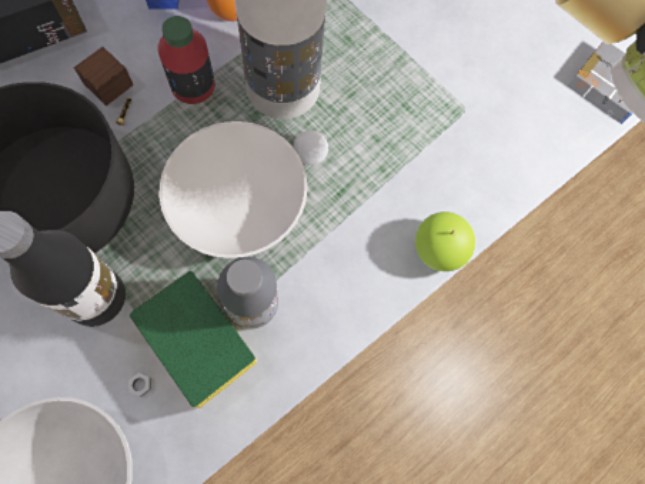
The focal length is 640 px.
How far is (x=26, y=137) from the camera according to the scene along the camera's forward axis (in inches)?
28.40

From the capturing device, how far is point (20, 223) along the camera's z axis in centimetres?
46.1

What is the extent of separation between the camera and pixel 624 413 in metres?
1.424

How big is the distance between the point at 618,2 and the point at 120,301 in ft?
1.732

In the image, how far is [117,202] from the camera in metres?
0.659

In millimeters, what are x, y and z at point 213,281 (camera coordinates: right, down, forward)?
(-115, 40, 690)

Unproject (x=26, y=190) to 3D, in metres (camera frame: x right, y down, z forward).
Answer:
(-0.318, -0.057, 0.705)

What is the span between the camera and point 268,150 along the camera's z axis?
70.8cm

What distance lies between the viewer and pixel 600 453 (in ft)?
4.590

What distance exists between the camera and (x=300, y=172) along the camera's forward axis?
0.684 metres

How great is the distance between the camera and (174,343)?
63.3 centimetres

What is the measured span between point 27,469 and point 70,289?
202mm
